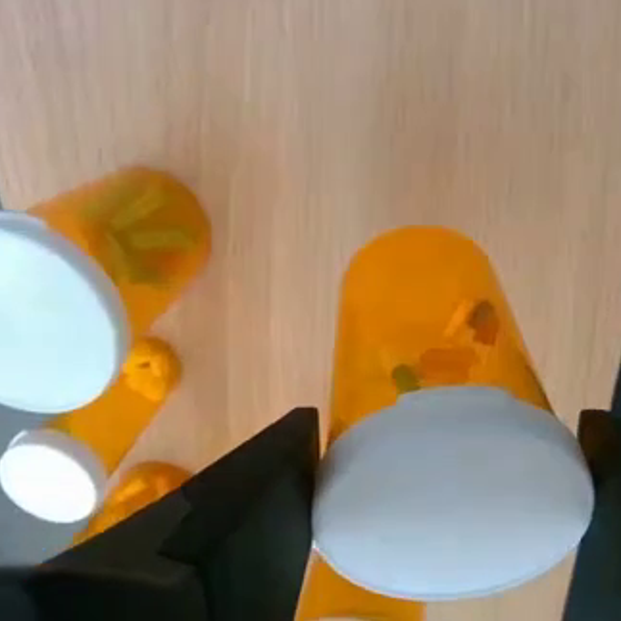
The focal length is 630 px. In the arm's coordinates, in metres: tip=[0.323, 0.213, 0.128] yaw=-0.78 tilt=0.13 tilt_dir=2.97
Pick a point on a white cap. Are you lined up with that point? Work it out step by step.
White cap: at (454, 495)
Going straight down, the gripper lands at: (459, 440)
Gap right in the image ~ -0.001 m
Gap up in the image ~ 0.005 m (measured in the arm's xy plane; from this camera angle, the point appears below the landing spot)
Image right, in the arm's axes = (cos(yaw), sin(yaw)) = (cos(-0.78), sin(-0.78)) = (0.711, -0.703)
Image up, in the arm's axes = (-sin(yaw), cos(yaw)) = (0.703, 0.711)
Move = gap right * image right + gap up * image up = -0.001 * (0.711, -0.703) + 0.005 * (0.703, 0.711) = (0.003, 0.004) m
Target = tip + move = (0.323, 0.213) + (0.003, 0.004) = (0.326, 0.217) m
Length of the move = sqrt(0.003**2 + 0.004**2) = 0.005 m
Lined up (within 0.02 m)? 0.005 < 0.02, so yes
